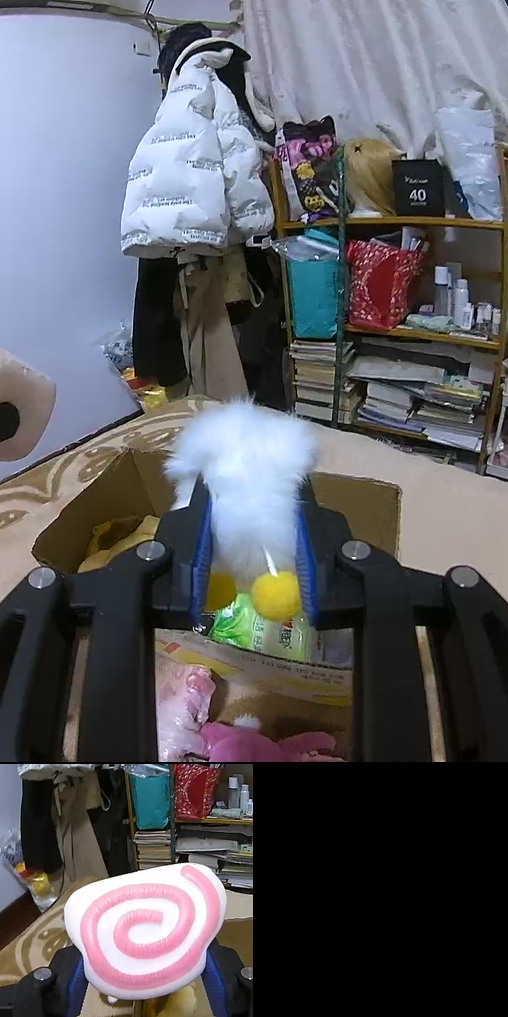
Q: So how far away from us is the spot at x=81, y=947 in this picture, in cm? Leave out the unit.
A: 9.6
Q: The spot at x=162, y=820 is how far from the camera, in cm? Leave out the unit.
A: 105.3
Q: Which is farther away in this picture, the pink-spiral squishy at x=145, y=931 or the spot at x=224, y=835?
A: spot at x=224, y=835
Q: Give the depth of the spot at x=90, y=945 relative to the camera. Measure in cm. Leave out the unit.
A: 9.5
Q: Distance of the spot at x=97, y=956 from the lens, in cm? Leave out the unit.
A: 9.4
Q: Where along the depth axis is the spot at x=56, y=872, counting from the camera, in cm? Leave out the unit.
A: 117.6
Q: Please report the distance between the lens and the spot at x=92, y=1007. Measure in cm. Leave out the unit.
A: 31.9
